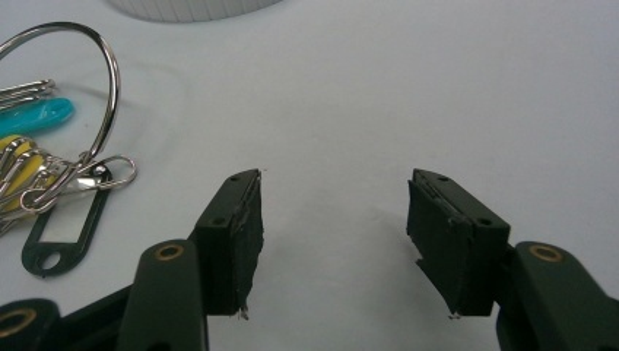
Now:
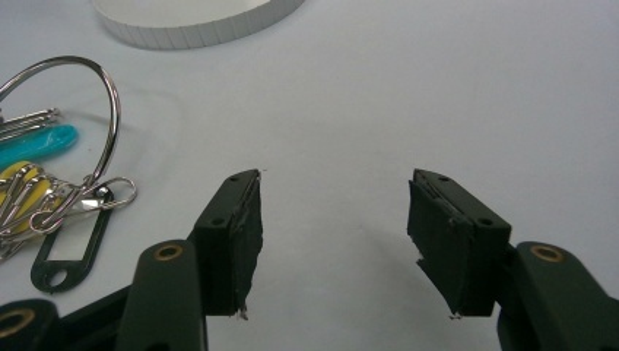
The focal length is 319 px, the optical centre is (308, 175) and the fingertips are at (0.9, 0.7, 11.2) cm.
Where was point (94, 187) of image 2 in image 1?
[90, 165]
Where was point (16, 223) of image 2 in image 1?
[6, 200]
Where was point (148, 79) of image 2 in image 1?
[150, 52]
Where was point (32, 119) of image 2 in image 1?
[26, 89]
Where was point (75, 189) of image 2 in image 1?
[69, 166]
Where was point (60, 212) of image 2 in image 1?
[54, 191]
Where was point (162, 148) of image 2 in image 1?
[164, 126]
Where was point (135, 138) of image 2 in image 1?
[135, 114]
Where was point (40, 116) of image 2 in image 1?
[33, 87]
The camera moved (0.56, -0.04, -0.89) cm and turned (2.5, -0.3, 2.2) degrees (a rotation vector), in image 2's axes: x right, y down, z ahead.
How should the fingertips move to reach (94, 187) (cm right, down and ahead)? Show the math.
Match in image 1: (90, 165)
Lens distortion: small
Corrected for the turn = (90, 165) rotated by (-2.5, 0.3, -2.2) degrees = (92, 187)
Shift in x = 92 - 94 = -2 px, too small to triangulate
Depth by eye ≈ 14.0 cm
Right of the camera = (x - centre x) * depth / focal length = (94 - 308) * 14.0 / 319 = -9.4 cm
Down from the camera = (y - centre y) * depth / focal length = (187 - 175) * 14.0 / 319 = 0.5 cm
Offset = (right, down, depth) - fingertips = (-9.4, 0.5, 14.0) - (0.9, 0.7, 11.2) = (-10.3, -0.2, 2.8) cm
Is that point where the fingertips would close? no
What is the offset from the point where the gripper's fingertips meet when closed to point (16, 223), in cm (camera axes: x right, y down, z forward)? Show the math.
Match in image 1: (6, 200)
Lens distortion: small
Corrected for the turn = (6, 200) rotated by (-2.5, 0.3, -2.2) degrees = (9, 225)
Shift in x = 9 - 16 = -7 px, too small to triangulate
Depth by eye ≈ 13.0 cm
Right of the camera = (x - centre x) * depth / focal length = (16 - 308) * 13.0 / 319 = -11.9 cm
Down from the camera = (y - centre y) * depth / focal length = (223 - 175) * 13.0 / 319 = 2.0 cm
Offset = (right, down, depth) - fingertips = (-11.9, 2.0, 13.0) - (0.9, 0.7, 11.2) = (-12.8, 1.3, 1.8) cm
Is that point where the fingertips would close? no
